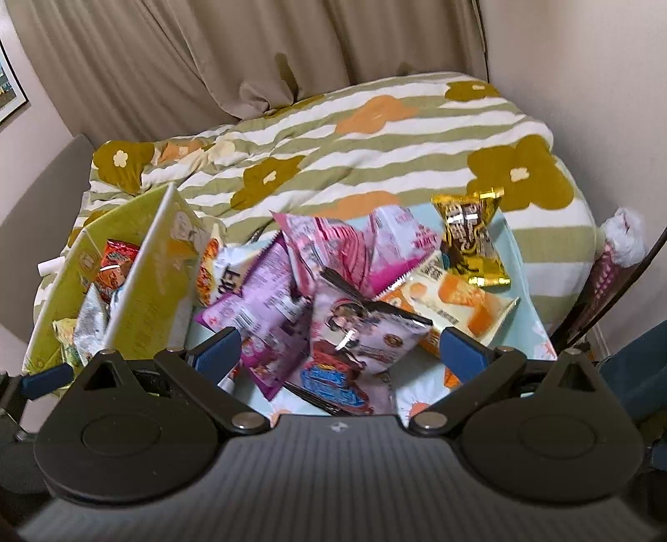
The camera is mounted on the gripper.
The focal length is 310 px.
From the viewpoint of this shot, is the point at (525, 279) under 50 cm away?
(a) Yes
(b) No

(a)

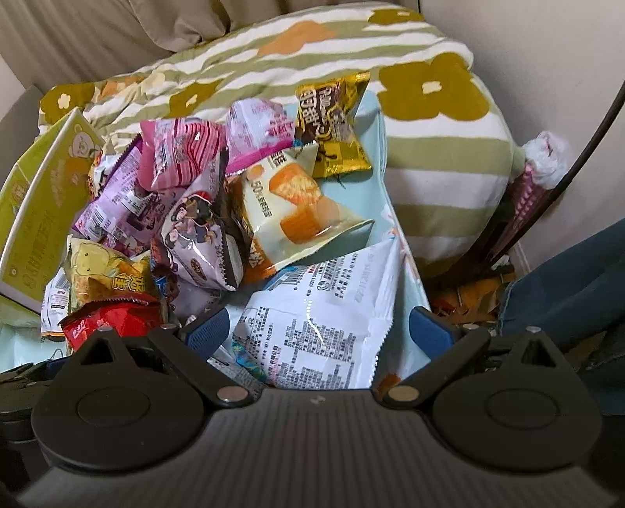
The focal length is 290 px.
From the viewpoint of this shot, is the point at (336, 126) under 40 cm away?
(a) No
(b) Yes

(b)

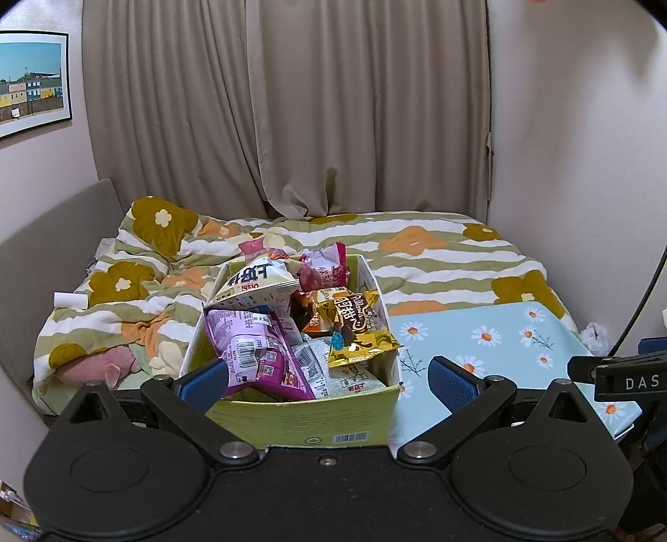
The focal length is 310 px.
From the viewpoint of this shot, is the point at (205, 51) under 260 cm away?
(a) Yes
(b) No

(a)

